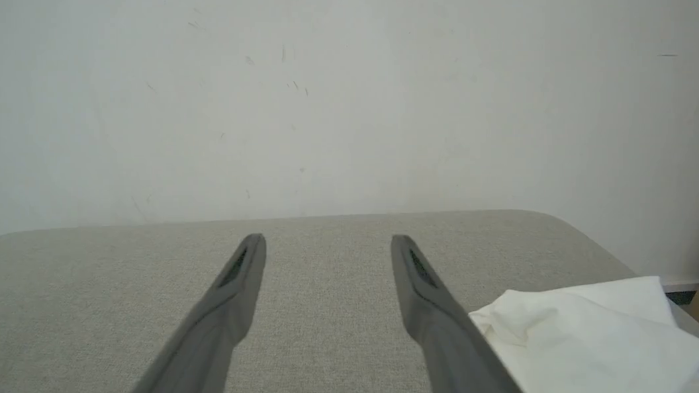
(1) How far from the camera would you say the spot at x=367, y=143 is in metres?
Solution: About 0.643 m.
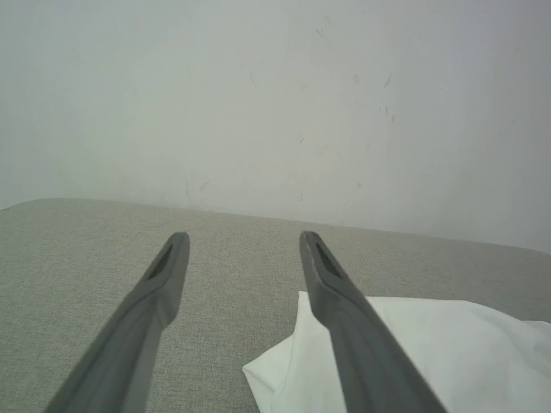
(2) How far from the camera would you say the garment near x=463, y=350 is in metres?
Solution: About 0.261 m.
